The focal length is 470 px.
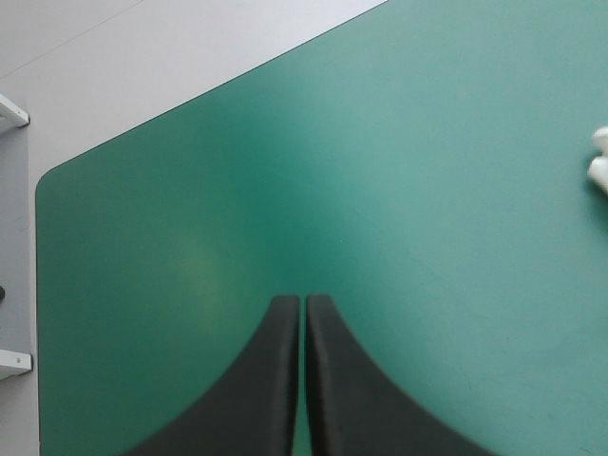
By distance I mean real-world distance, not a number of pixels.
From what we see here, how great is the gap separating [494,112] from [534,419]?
301mm

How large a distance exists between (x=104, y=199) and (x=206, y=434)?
25.18 inches

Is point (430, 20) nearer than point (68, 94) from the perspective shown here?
Yes

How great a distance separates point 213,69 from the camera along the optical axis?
1.872 metres

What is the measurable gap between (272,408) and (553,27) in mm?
587

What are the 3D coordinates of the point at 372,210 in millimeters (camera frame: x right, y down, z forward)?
(78, 6, 505)

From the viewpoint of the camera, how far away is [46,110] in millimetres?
2107

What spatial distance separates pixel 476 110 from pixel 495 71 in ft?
0.178

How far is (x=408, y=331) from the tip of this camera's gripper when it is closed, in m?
0.346

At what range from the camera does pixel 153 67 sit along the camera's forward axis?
6.549 feet

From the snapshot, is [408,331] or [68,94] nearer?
[408,331]

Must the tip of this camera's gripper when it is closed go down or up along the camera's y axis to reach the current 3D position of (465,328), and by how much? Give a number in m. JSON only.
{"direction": "down", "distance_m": 0.079}

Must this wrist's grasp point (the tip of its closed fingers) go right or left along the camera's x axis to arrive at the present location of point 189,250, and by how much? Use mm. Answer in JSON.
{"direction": "left", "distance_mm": 134}

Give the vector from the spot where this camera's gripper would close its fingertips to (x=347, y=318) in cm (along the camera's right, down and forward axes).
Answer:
(4.4, 8.1, 34.3)

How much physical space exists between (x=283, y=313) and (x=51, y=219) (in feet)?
2.149

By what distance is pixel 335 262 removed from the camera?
0.493 meters

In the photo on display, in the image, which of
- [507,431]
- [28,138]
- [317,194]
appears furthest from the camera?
[28,138]

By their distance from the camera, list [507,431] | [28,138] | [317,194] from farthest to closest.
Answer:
[28,138]
[317,194]
[507,431]

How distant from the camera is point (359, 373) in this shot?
0.081 metres

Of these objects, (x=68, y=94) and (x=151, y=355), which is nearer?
(x=151, y=355)

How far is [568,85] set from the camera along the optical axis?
1.621 ft

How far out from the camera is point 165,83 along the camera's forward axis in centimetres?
192.9

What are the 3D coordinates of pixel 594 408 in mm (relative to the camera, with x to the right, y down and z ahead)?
(229, 159, 369)

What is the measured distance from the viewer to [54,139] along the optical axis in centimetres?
200.6

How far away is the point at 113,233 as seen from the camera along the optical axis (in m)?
0.614

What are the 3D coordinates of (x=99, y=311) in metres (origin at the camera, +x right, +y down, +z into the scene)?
(-0.241, 0.128, 0.567)

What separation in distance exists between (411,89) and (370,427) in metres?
0.533
